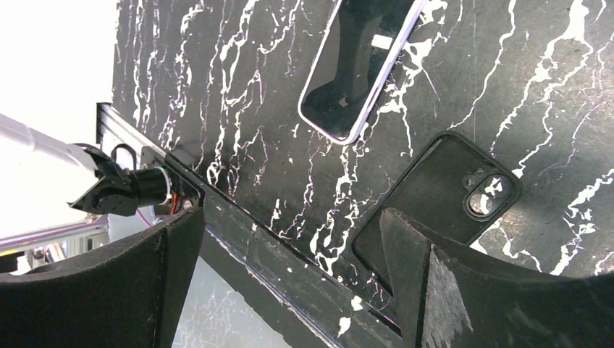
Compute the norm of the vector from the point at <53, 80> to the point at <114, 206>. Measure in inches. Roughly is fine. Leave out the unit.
14
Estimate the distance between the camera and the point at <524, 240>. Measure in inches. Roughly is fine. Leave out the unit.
9
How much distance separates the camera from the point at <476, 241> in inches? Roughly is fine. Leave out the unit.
10
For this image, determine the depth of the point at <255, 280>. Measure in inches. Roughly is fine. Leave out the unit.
17
